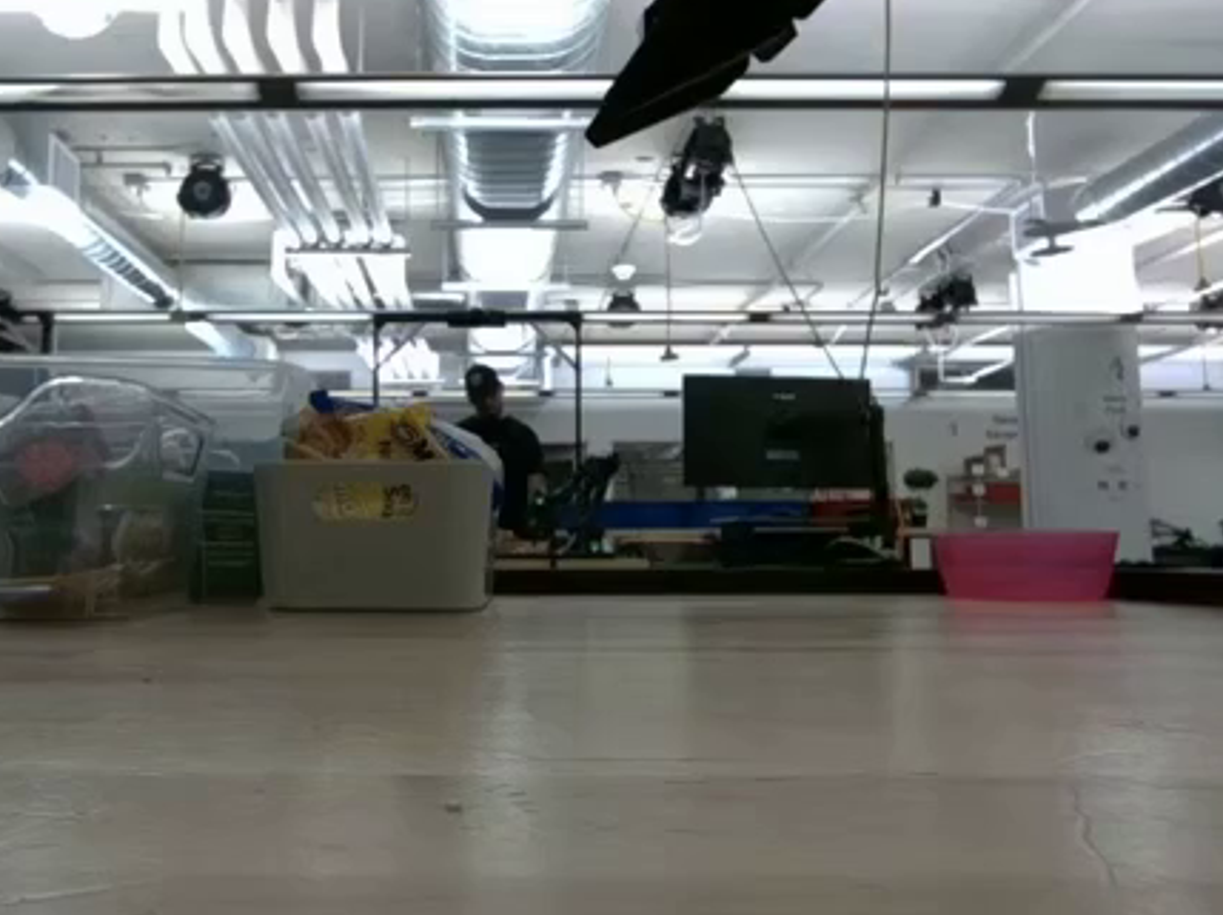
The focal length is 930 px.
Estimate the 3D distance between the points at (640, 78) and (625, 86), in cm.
0.7
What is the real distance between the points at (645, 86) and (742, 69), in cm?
12.7
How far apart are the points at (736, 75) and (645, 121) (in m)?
0.059
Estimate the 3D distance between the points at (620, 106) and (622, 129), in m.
0.083
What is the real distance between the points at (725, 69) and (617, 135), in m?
0.087
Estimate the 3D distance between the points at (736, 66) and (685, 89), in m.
0.034
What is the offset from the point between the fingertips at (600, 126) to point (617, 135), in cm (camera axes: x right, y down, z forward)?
1.4, -0.9, 3.8
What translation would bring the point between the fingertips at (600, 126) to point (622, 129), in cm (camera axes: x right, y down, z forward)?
1.7, -1.2, 3.8
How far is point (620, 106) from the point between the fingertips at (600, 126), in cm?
4.3
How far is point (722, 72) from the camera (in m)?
0.527
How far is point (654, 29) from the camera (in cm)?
39.6
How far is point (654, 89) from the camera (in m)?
0.404
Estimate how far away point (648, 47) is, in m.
0.399
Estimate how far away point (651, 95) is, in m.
0.405
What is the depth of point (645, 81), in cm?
40.4
